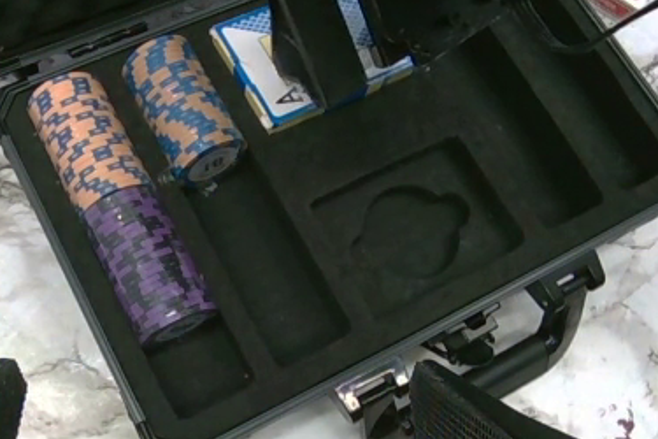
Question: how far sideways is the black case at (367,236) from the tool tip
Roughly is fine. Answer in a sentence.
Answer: I'd say 70 mm to the right.

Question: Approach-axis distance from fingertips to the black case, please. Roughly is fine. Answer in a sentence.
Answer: That'd be 168 mm.

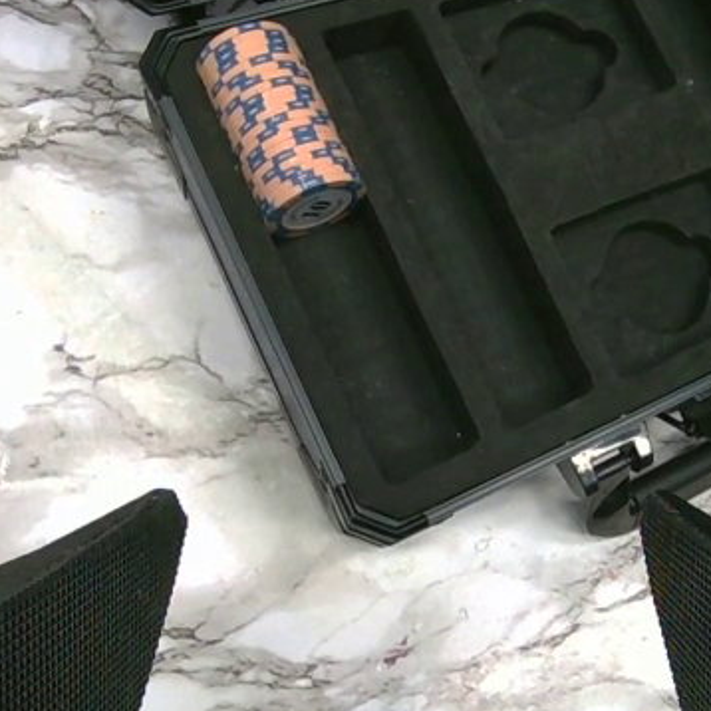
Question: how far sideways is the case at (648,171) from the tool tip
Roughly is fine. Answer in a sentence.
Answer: I'd say 93 mm to the right.

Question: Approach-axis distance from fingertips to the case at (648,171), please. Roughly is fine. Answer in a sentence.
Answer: That'd be 209 mm.

